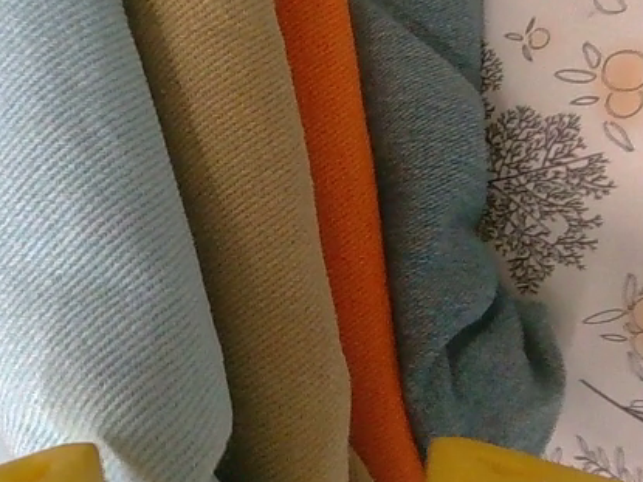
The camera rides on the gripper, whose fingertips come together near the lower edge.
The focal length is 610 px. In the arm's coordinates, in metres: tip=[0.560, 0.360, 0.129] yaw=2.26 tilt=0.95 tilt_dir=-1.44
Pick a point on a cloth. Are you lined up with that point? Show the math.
Cloth: at (479, 358)
Spot straight below the gripper: (509, 385)
Offset right in the image ≈ -0.006 m
Offset up in the image ≈ 0.005 m
Image right, in the arm's axes = (cos(yaw), sin(yaw)) = (cos(2.26), sin(2.26)) = (-0.636, 0.772)
Image up, in the arm's axes = (-sin(yaw), cos(yaw)) = (-0.772, -0.636)
Move = offset right * image right + offset up * image up = -0.006 * (-0.636, 0.772) + 0.005 * (-0.772, -0.636) = (0.000, -0.008) m
Goal = tip + move = (0.560, 0.360) + (0.000, -0.008) = (0.560, 0.352) m
Length of the move = sqrt(0.000^2 + (-0.008)^2) = 0.008 m
Lined up (within 0.02 m)? 0.008 < 0.02, so yes
